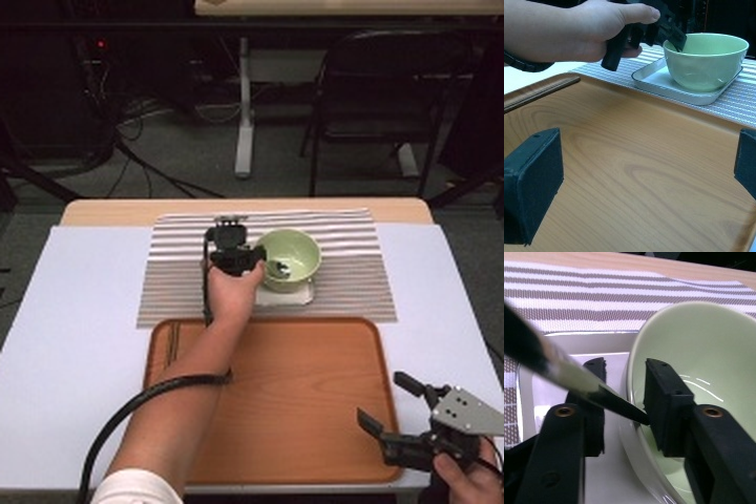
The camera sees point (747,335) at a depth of 14.7 cm.
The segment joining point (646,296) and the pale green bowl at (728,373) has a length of 11.1 cm.
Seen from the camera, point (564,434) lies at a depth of 6.4 cm.
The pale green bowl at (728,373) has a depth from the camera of 16.4 cm.
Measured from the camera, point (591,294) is 20.2 cm away.
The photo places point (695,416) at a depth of 7.6 cm.
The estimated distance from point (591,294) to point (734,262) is 119.7 cm.
